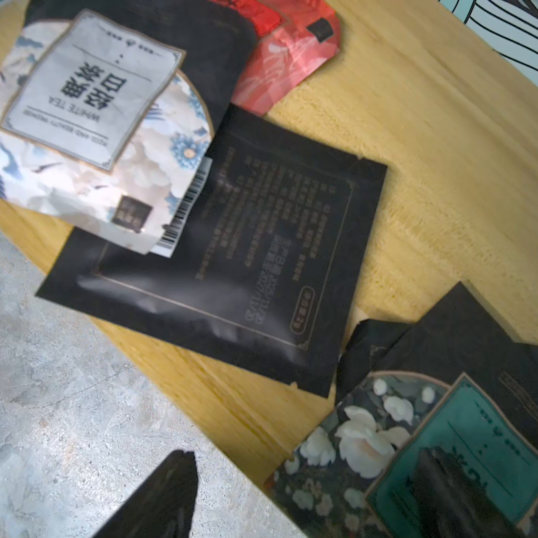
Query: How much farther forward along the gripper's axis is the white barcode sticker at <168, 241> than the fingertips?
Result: ~3.4 centimetres
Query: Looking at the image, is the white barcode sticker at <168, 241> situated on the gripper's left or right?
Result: left
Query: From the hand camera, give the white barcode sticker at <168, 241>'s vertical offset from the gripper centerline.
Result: up by 5.3 centimetres
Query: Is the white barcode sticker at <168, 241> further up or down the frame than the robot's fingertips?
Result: up
